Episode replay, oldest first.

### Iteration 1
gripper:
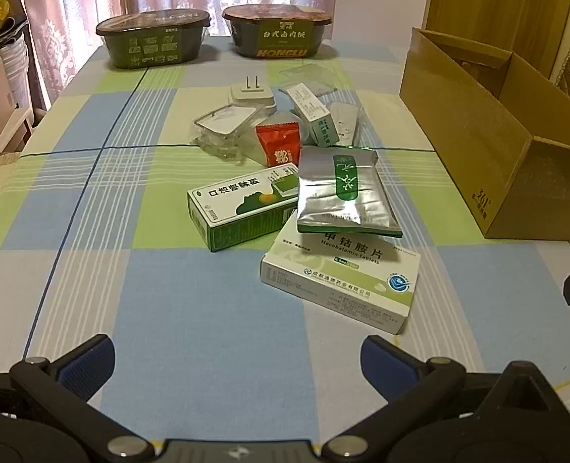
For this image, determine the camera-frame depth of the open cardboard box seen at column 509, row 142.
0.316 metres
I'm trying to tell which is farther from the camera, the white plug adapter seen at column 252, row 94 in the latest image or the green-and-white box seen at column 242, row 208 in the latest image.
the white plug adapter
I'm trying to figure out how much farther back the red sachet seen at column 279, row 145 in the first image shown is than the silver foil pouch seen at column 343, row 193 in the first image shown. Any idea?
0.104 metres

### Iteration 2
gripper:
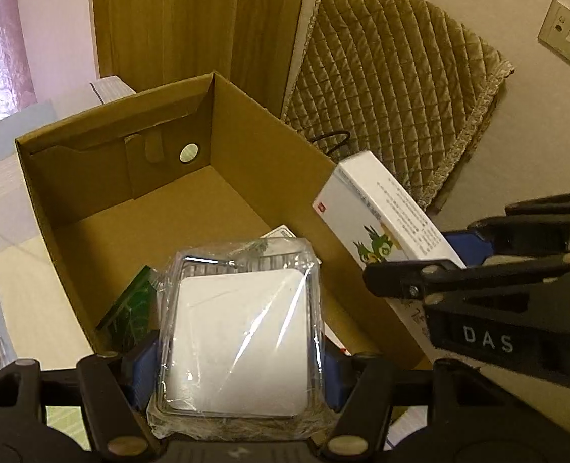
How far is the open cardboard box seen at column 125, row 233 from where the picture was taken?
0.368 metres
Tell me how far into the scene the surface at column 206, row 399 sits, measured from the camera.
0.122 metres
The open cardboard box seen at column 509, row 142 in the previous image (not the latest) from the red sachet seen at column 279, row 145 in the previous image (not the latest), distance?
0.242 metres
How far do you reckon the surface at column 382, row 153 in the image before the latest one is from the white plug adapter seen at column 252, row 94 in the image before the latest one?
0.190 metres

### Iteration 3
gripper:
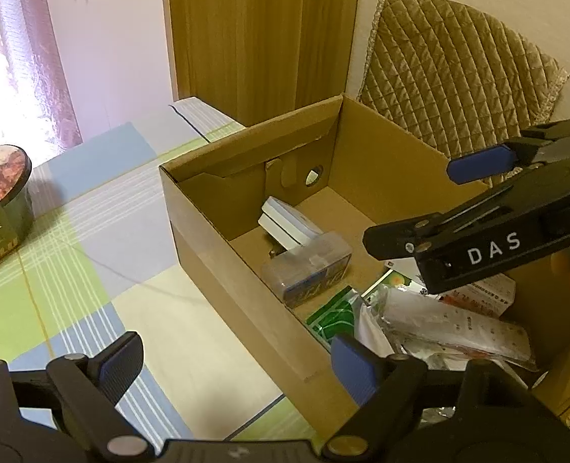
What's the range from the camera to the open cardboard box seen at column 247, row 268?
0.216 metres
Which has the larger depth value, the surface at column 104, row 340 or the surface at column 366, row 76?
the surface at column 366, row 76
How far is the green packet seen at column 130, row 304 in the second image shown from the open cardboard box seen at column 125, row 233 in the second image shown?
0.115 metres
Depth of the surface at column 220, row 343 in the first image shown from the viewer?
0.265 metres
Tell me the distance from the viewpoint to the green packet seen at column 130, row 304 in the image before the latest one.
0.277 metres
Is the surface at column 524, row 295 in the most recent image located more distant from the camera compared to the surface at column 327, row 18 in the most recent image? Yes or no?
no
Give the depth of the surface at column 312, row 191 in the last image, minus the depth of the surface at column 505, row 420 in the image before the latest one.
0.382 metres
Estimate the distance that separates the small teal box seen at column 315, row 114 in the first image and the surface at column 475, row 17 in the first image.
0.714 metres
